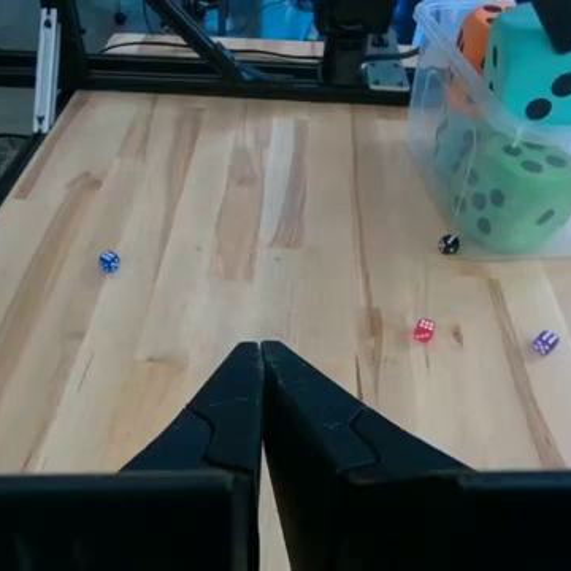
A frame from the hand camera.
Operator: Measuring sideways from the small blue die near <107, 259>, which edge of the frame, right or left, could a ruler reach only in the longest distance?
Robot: right
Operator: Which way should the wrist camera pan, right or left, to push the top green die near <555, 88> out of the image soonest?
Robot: left
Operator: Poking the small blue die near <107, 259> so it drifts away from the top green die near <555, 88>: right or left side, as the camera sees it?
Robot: right
